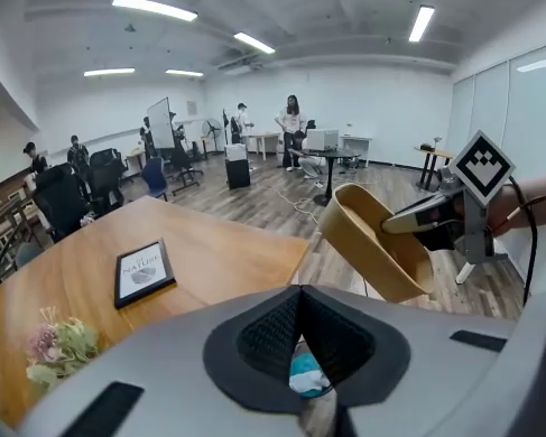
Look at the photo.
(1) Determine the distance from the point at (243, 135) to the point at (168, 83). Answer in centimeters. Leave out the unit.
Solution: 346.9
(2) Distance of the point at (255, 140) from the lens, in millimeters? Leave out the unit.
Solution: 5647
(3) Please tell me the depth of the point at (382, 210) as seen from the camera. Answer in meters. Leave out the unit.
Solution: 0.219
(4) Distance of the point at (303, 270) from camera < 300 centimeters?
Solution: yes
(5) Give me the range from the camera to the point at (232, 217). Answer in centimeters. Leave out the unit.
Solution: 217.4
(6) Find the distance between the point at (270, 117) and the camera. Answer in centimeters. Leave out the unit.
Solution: 472.0
